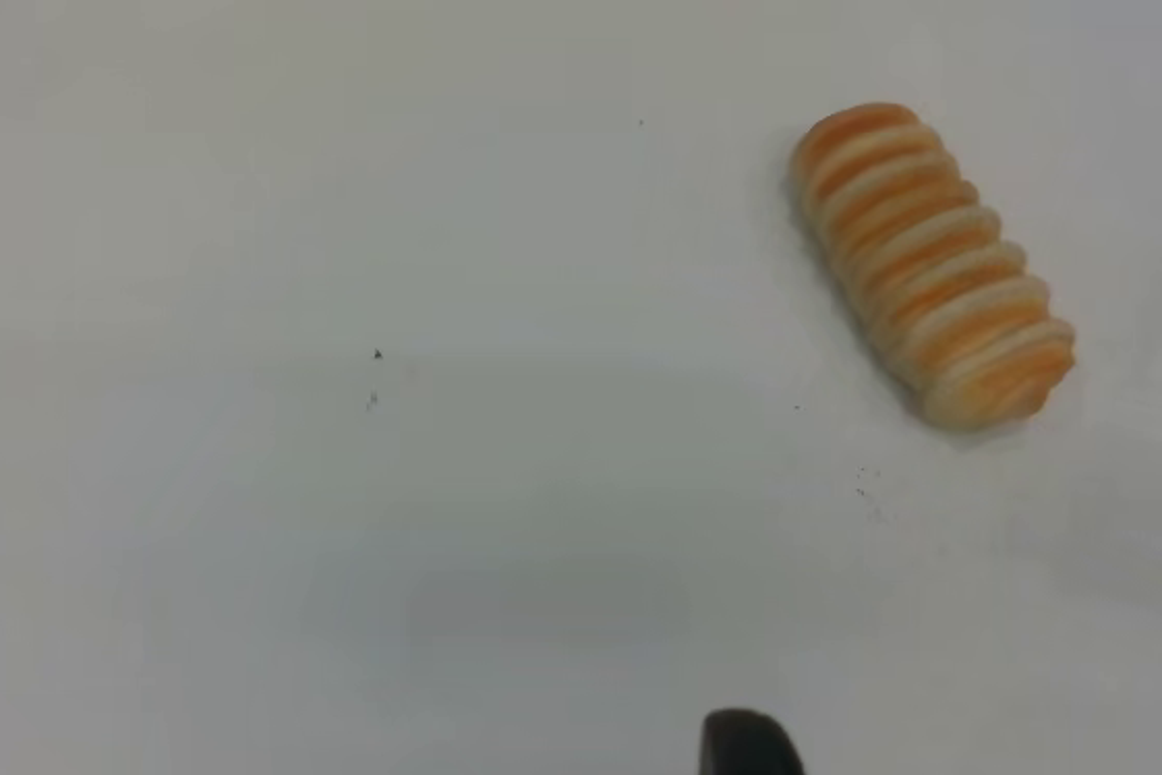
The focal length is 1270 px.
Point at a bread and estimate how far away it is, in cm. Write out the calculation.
Pixel: (957, 320)
Edge pixels: (825, 120), (1028, 416)
Size in the image = sqrt((1028 - 825)^2 + (416 - 120)^2) = 359 px
Real size: about 13.0 cm
Distance = focal length * real size / size in the image = 1270 * 13.0 / 359 = 46.0 cm
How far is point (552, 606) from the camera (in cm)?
42.5
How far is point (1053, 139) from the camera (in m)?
0.522
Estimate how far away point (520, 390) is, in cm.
47.0
